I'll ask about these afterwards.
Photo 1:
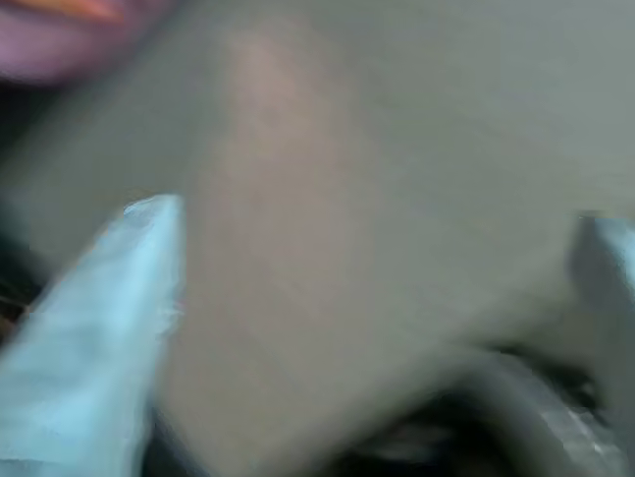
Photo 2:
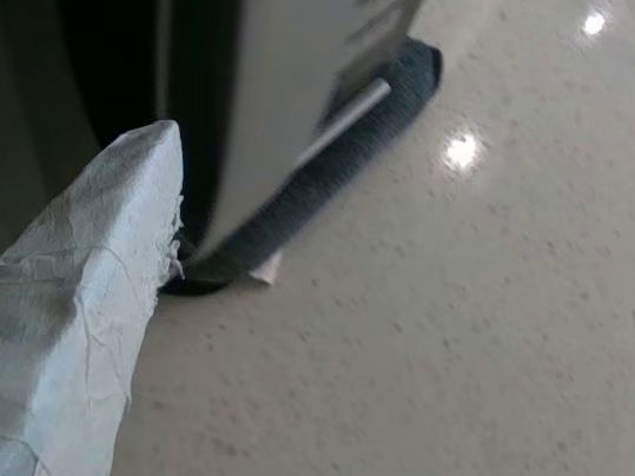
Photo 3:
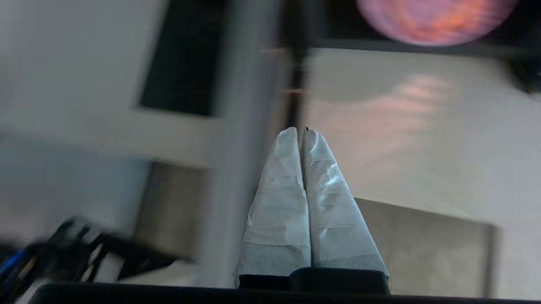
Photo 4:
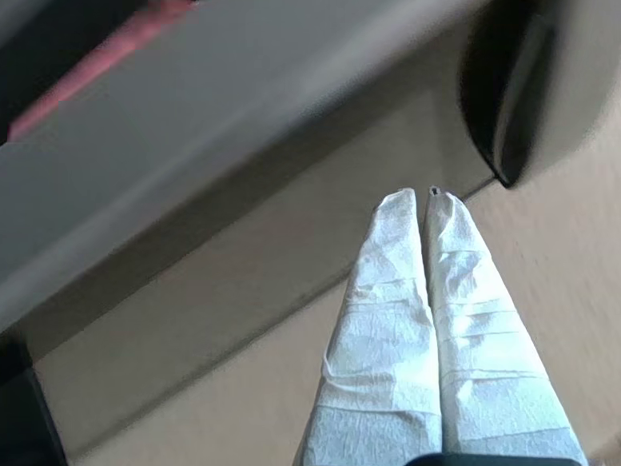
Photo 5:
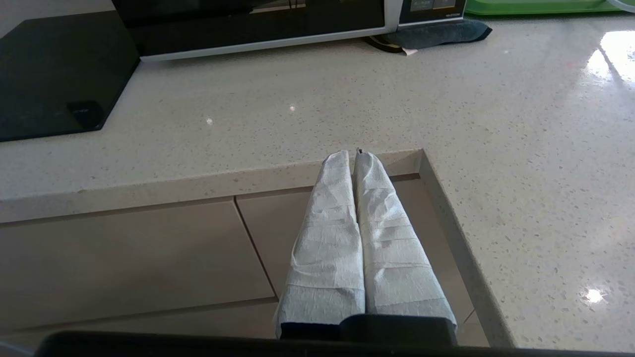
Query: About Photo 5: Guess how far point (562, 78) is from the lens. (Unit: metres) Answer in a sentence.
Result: It's 0.415m away.
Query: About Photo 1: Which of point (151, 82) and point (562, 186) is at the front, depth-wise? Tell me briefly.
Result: Point (562, 186).
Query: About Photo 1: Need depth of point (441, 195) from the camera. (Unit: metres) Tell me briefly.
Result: Close to 0.349m.
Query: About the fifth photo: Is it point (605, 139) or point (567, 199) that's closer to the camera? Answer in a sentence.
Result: I'd say point (567, 199).
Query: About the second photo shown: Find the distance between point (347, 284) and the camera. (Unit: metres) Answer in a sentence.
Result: It's roughly 0.326m from the lens.
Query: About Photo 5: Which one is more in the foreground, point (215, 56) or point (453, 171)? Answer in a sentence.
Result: That's point (453, 171).
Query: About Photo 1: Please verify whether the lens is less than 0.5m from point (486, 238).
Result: yes
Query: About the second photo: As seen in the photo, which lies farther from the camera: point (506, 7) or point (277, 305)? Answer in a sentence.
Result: Point (506, 7) lies farther out.
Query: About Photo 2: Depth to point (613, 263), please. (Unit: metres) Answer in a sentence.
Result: It's roughly 0.358m from the lens.
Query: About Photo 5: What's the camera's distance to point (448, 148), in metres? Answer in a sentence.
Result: The depth is 0.345m.
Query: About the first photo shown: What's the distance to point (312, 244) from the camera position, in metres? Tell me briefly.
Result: Roughly 0.371m.
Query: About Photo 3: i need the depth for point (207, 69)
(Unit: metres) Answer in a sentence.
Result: Its depth is about 0.546m.
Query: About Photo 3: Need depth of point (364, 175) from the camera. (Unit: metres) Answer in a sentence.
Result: It's roughly 0.456m from the lens.
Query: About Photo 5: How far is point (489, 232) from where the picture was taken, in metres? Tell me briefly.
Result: Approximately 0.276m.
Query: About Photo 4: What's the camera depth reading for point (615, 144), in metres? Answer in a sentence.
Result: I'd estimate 0.347m.
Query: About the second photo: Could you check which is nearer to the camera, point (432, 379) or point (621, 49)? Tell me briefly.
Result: Point (432, 379).
